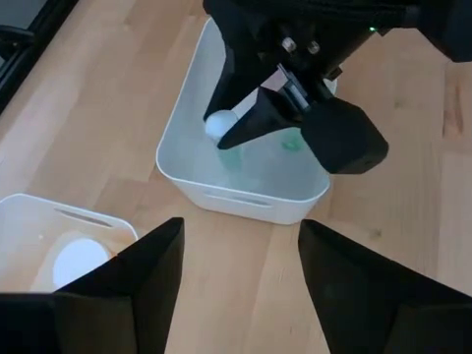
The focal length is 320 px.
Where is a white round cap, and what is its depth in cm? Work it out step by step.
Pixel: (81, 261)
Endpoints: (52, 272), (101, 245)
Span in pixels = √((101 − 52)² + (272 − 245)²) = 56 px
True span ≈ 4.3 cm
Depth = focal length × true span / span in pixels = 320 × 4.3 / 56 = 24.6 cm
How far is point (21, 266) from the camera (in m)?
0.30
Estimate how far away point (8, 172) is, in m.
0.39
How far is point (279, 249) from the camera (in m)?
0.30
